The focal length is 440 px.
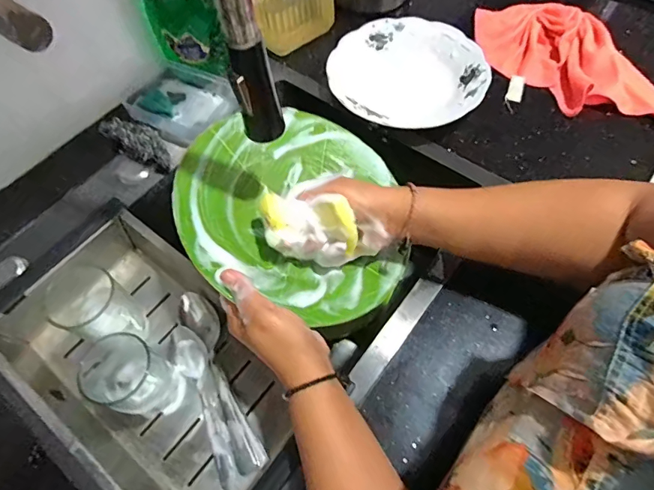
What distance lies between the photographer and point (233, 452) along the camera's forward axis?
1.429ft

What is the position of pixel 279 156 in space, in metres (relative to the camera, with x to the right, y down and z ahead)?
(-0.053, -0.098, 0.486)

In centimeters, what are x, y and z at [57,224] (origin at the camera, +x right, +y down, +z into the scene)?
(-31.8, -2.4, 52.3)

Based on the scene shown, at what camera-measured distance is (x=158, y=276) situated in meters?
0.539

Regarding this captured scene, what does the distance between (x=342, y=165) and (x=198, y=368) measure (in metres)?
0.278

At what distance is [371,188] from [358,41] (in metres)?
0.309

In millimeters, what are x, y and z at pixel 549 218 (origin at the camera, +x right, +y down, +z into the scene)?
(194, -23, 373)

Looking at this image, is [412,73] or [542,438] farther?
[412,73]

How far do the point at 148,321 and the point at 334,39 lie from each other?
50.3 cm

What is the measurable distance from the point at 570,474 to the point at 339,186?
27.8cm

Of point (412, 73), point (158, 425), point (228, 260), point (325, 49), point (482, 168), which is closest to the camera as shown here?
point (228, 260)

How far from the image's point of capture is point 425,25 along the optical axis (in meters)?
0.620

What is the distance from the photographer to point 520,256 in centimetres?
39.1

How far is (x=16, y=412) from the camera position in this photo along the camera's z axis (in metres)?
0.418

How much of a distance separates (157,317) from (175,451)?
0.150m

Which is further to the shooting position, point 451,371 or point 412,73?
point 412,73

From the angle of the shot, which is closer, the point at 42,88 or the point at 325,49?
the point at 42,88

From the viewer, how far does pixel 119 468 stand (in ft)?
1.383

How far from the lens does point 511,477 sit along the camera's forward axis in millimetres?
234

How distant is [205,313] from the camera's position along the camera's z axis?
19.42 inches

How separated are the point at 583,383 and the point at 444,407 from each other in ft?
0.622

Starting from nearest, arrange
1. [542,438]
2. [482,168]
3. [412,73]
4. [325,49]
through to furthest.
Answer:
[542,438] < [482,168] < [412,73] < [325,49]

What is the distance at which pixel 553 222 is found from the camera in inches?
14.64
